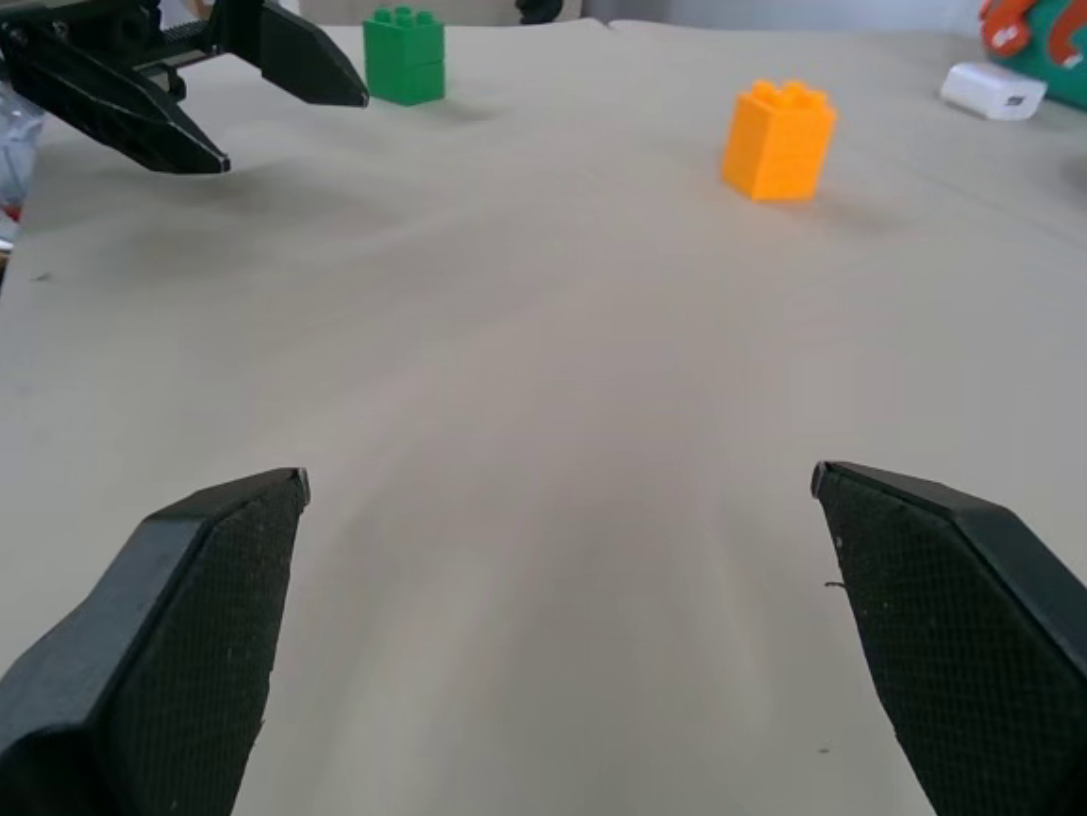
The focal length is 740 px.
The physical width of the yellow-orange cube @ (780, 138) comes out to 4.4 centimetres.
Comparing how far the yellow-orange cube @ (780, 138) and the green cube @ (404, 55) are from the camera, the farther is the green cube.
